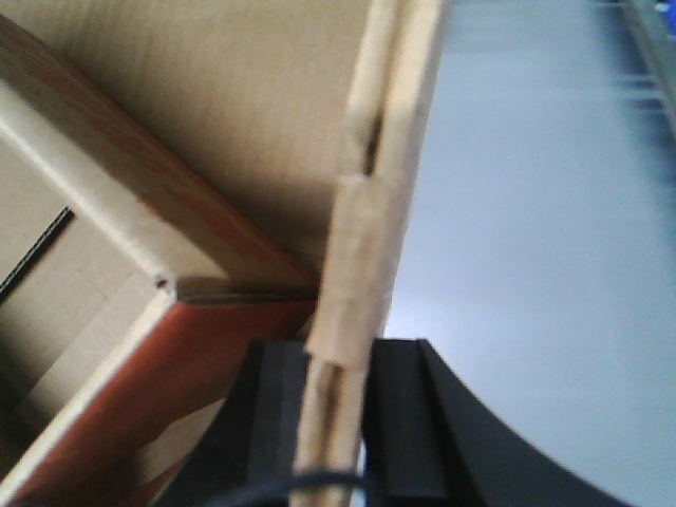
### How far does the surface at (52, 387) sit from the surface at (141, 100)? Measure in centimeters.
14.8 centimeters

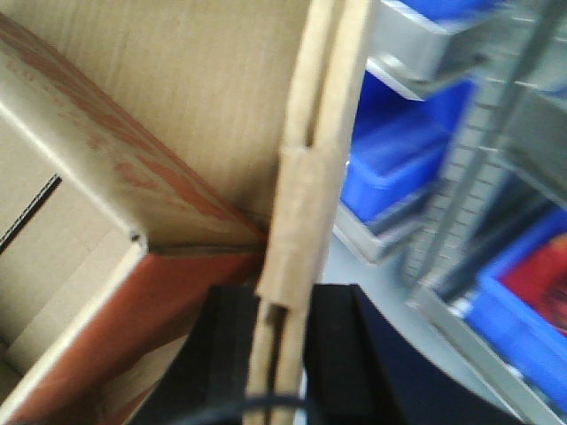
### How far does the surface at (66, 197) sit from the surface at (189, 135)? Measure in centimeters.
10.2 centimeters

